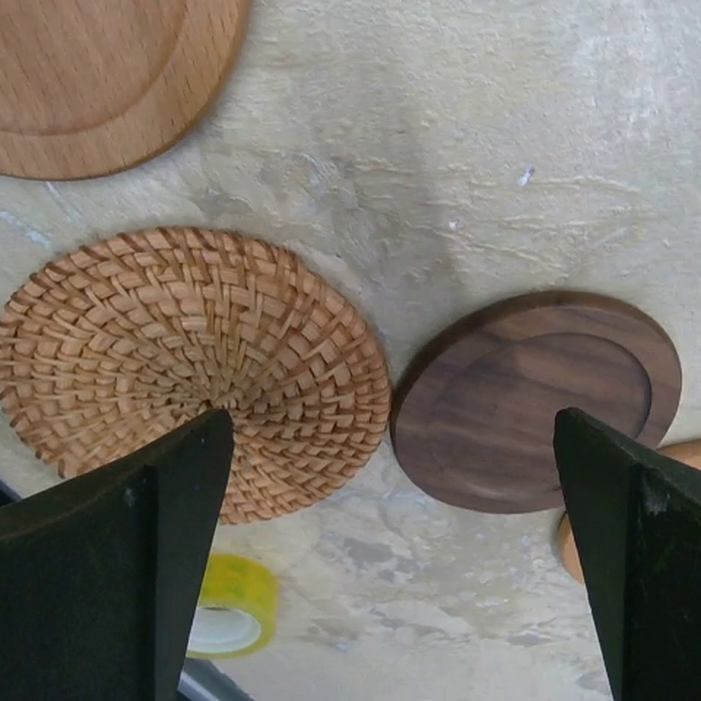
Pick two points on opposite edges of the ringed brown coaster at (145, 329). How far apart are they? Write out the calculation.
Real span ≈ 10.3 cm
Edges: (3, 313), (385, 422)
Apparent span = √((385 - 3)² + (422 - 313)²) = 397 px
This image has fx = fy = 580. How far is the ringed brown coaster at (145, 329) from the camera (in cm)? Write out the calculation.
Distance = focal length × real span / apparent span = 580 × 10.3 / 397 = 15.0 cm
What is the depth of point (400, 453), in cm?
18.0
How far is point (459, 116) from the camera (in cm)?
12.5
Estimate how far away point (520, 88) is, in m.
0.122
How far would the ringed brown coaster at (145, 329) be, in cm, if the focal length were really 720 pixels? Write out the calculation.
Distance = focal length × real span / apparent span = 720 × 10.3 / 397 = 18.7 cm
